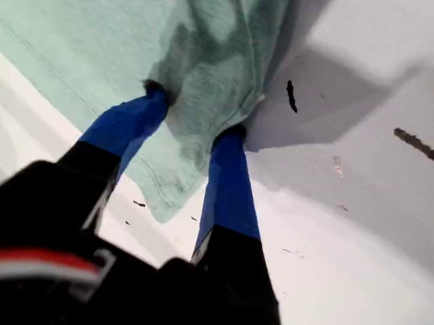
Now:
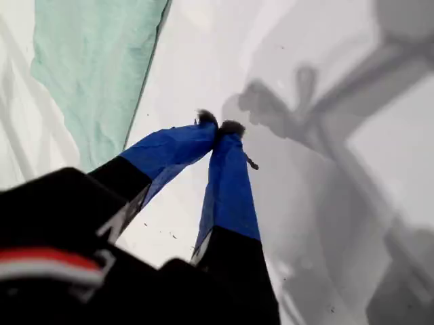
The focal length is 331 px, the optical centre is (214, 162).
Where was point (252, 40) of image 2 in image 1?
out of view
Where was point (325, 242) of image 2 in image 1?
out of view
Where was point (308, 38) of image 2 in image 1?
out of view
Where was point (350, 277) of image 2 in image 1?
out of view
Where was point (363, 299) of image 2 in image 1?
out of view
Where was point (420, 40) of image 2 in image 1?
out of view
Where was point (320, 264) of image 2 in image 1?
out of view
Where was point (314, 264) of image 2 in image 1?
out of view
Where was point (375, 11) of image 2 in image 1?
out of view
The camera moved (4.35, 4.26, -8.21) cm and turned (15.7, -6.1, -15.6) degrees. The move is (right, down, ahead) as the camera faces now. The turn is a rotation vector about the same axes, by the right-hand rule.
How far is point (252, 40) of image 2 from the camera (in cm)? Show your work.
In image 1: out of view, so can't triangulate
Depth ≈ 15.7 cm
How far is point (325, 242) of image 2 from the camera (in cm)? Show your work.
In image 1: out of view, so can't triangulate
Depth ≈ 16.6 cm
